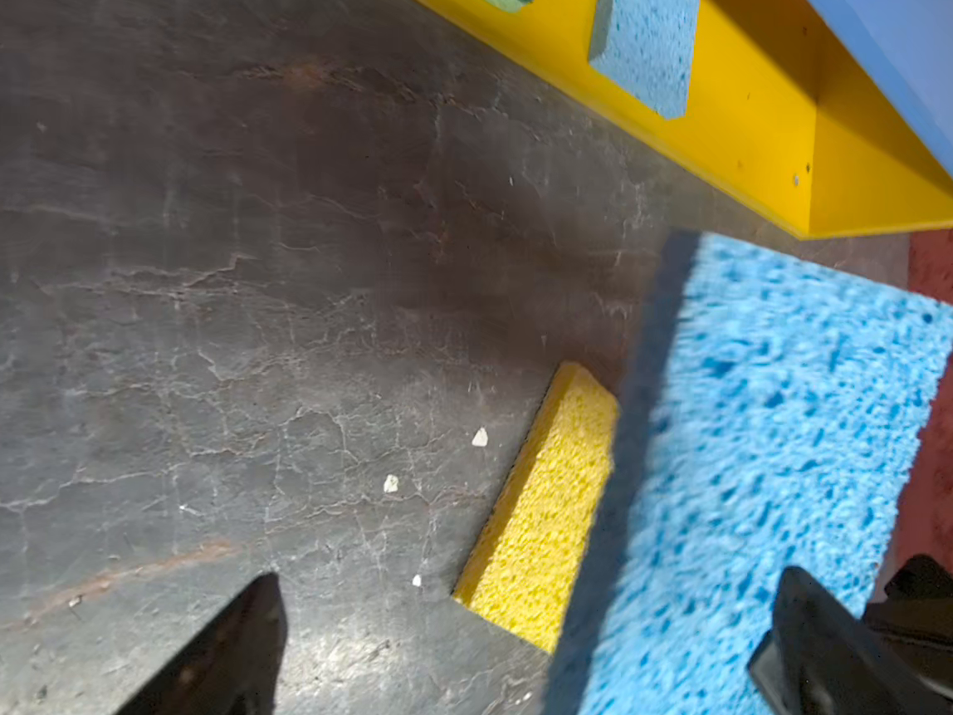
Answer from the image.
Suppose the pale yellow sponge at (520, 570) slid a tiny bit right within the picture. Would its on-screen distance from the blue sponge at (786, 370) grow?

no

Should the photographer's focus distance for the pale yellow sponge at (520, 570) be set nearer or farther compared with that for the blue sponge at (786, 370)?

farther

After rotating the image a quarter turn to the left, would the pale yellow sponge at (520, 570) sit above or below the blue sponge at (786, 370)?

below

